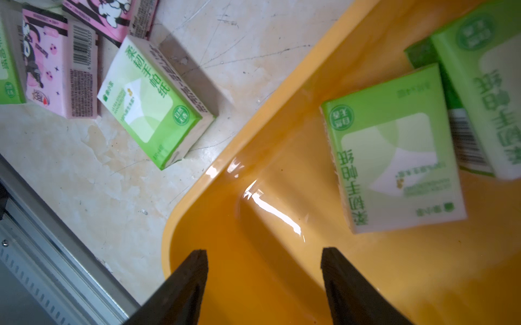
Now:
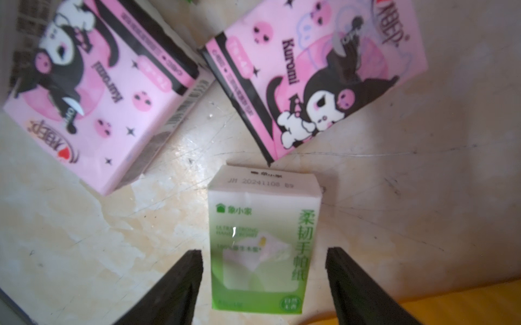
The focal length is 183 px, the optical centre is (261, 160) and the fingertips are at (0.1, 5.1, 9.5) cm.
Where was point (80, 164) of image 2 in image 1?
[51, 103]
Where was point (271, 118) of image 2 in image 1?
[96, 13]
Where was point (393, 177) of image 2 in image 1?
[223, 14]
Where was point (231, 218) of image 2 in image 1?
[111, 97]
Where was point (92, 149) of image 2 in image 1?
[50, 90]
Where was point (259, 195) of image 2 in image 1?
[111, 66]
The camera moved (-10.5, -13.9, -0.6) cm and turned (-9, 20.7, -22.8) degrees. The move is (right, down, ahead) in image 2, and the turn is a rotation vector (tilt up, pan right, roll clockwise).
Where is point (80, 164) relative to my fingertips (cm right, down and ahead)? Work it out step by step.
Same point in image 1: (51, 103)
Lens distortion: small
Corrected for the turn = (51, 103) rotated by (9, -20.7, 22.8) degrees = (-194, -191)
Parallax in y = -191 - 164 = -355 px
Pixels from centre = -191 - 160 = -351 px
Depth = (focal length · move down - pixels from centre · move ahead) / parallax = (183 · (-13.9) - (-351) · (-0.6)) / (-355) = (-2543.7 - 210.6) / (-355) = -2754.3 / (-355) = 7.8 cm
Right of the camera = (x - centre x) · depth / focal length = (80 - 261) · 7.8 / 183 = -7.7 cm
Down from the camera = (y - centre y) · depth / focal length = (164 - 160) · 7.8 / 183 = 0.2 cm
From the fingertips = (right, down, depth) - fingertips = (-7.7, 0.2, 7.8) - (0.1, 5.1, 9.5) = (-7.8, -4.9, -1.7) cm
Between the fingers? no
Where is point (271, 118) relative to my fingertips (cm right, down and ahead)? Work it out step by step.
Same point in image 1: (96, 13)
Lens distortion: small
Corrected for the turn = (96, 13) rotated by (9, -20.7, 22.8) degrees = (-5, -282)
Parallax in y = -282 - 118 = -400 px
Pixels from centre = -282 - 160 = -442 px
Depth = (focal length · move down - pixels from centre · move ahead) / parallax = (183 · (-13.9) - (-442) · (-0.6)) / (-400) = (-2543.7 - 265.2) / (-400) = -2808.9 / (-400) = 7.0 cm
Right of the camera = (x - centre x) · depth / focal length = (271 - 261) · 7.0 / 183 = 0.4 cm
Down from the camera = (y - centre y) · depth / focal length = (118 - 160) · 7.0 / 183 = -1.6 cm
From the fingertips = (right, down, depth) - fingertips = (0.4, -1.6, 7.0) - (0.1, 5.1, 9.5) = (0.3, -6.7, -2.5) cm
Between the fingers? no
